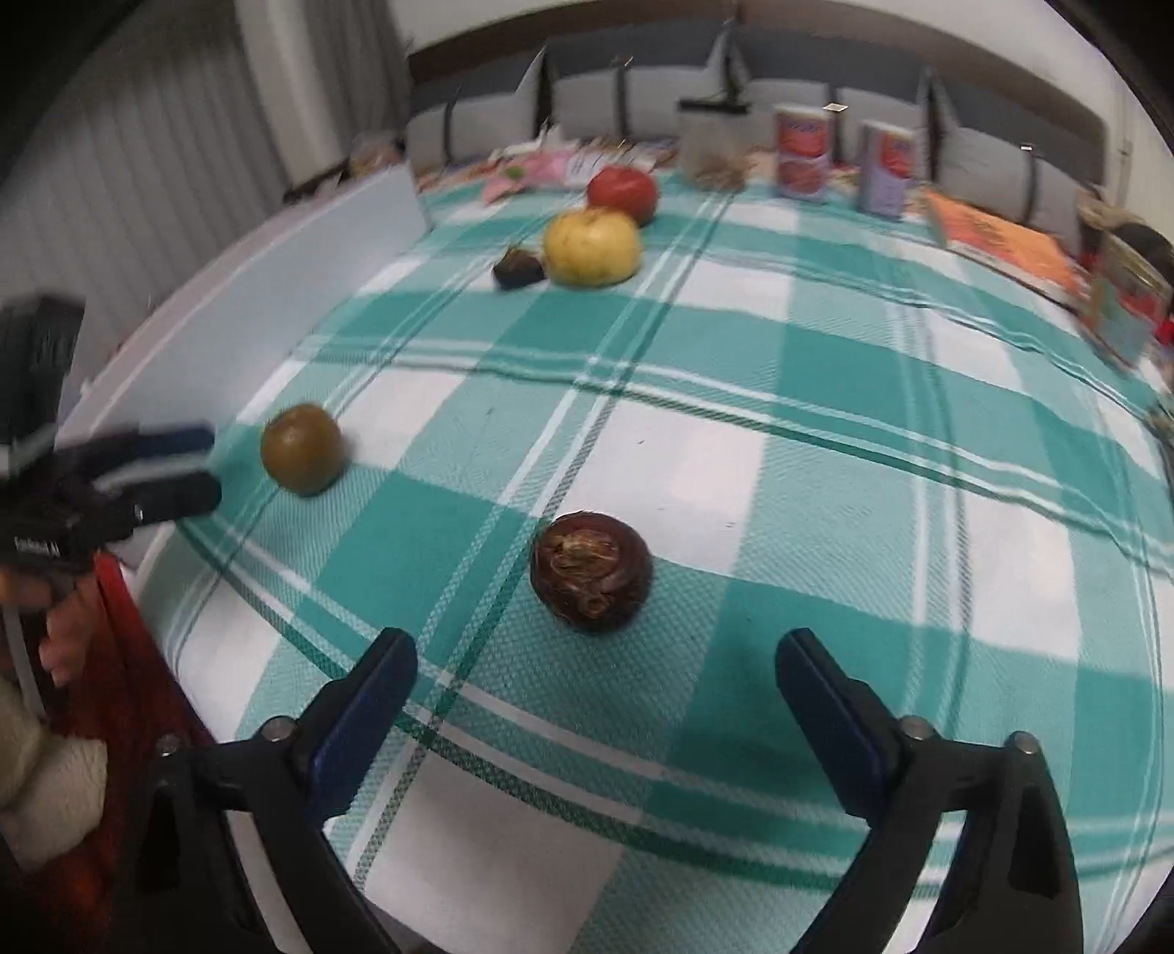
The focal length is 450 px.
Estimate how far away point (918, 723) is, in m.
0.06
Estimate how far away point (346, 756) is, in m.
0.07
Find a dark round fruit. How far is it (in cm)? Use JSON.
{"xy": [588, 561], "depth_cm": 14.4}
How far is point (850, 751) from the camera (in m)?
0.07
